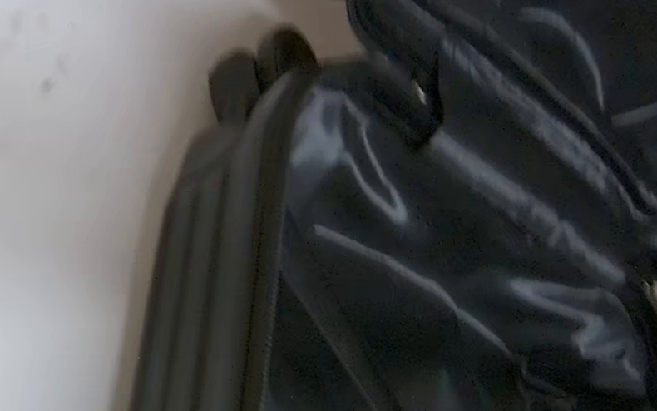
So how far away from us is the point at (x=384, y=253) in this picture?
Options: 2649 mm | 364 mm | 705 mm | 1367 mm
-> 364 mm
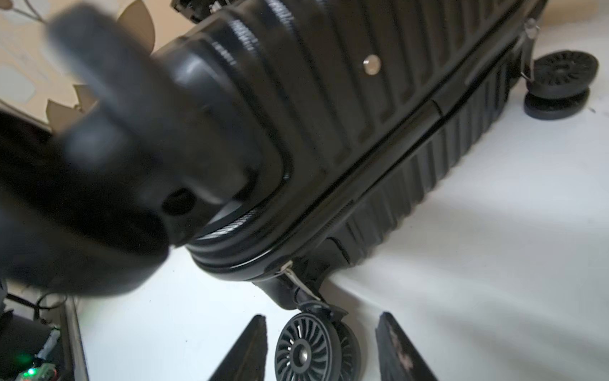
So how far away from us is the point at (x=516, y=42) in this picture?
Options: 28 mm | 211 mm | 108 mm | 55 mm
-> 211 mm
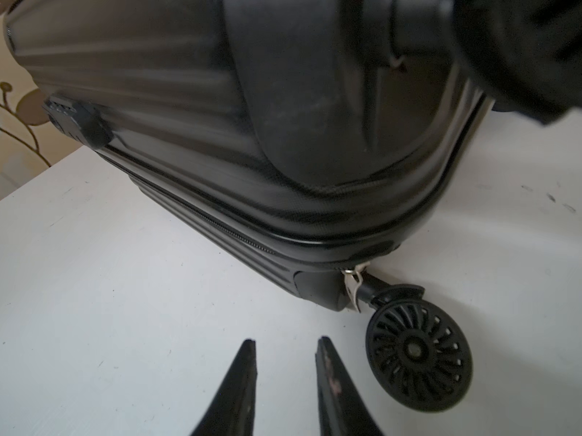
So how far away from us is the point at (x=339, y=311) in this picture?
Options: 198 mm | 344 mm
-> 198 mm
